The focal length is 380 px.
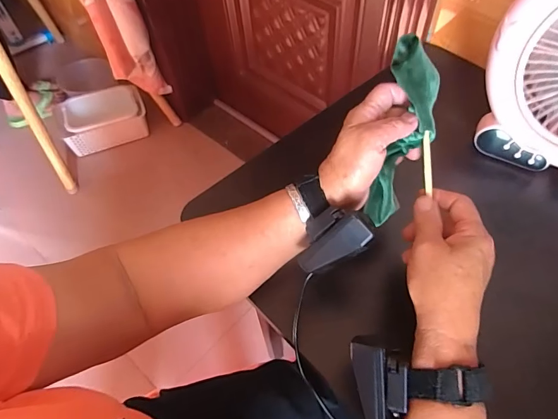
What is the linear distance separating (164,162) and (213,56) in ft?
1.538

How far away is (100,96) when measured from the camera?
1.558 metres

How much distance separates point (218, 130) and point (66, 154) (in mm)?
599

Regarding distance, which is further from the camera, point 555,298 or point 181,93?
point 181,93

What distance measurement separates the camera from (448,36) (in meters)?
0.581

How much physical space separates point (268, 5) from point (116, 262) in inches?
39.28

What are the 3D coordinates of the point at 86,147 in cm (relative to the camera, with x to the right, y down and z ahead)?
(-71.7, -23.3, 151.1)

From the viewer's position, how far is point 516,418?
1.032 feet

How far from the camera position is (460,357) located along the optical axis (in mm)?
259

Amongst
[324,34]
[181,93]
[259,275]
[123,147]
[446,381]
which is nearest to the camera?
[446,381]

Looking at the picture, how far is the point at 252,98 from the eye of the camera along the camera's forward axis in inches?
62.24

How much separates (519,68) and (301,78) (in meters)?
0.874

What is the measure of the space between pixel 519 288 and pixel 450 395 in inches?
7.12

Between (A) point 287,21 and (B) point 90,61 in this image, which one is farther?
(B) point 90,61

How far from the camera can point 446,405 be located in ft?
0.821

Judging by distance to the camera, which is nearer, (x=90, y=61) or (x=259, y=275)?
(x=259, y=275)

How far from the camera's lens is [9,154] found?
159.2 cm

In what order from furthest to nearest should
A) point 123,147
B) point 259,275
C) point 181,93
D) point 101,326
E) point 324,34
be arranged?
point 181,93 → point 123,147 → point 324,34 → point 259,275 → point 101,326

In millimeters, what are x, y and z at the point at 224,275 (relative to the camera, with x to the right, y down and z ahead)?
(-47, 58, 346)

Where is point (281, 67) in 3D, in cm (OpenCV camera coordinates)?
(1.0, -45.3, 122.9)

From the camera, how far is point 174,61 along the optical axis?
1.641 m

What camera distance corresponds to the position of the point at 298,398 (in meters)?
0.485

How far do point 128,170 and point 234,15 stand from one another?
718mm
